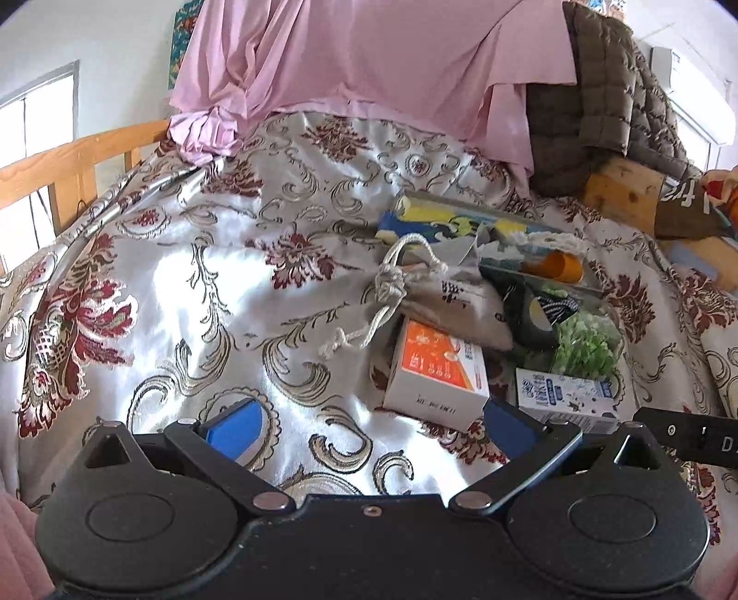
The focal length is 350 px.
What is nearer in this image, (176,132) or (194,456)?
(194,456)

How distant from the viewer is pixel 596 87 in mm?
589

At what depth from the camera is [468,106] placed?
0.93 metres

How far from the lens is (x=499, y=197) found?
28.49 inches

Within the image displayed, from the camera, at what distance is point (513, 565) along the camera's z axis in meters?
0.04

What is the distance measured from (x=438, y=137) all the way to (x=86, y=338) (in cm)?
84.1

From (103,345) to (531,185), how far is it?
38.34 inches

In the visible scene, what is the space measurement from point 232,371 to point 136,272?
0.12 meters

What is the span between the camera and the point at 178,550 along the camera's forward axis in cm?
4.1

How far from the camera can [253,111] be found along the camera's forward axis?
83.3 centimetres

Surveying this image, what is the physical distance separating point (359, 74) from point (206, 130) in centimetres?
50.5

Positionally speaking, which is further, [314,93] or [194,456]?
[314,93]

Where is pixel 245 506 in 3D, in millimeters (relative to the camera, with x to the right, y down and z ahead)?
(-25, 37, 57)

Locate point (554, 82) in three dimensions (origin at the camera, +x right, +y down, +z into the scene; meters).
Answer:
(0.484, -0.629, 0.664)

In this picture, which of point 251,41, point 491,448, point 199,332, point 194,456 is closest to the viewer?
point 194,456

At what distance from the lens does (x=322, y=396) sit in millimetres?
273

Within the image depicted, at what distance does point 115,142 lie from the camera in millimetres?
460

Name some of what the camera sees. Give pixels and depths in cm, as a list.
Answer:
- orange-and-white box (435, 374): 26.2 cm
- grey drawstring pouch (442, 295): 30.9 cm
- floral bedspread (193, 286): 29.0 cm
- quilted olive jacket (609, 92): 56.2 cm
- white-blue carton (568, 397): 28.3 cm
- pink sheet (369, 69): 87.9 cm
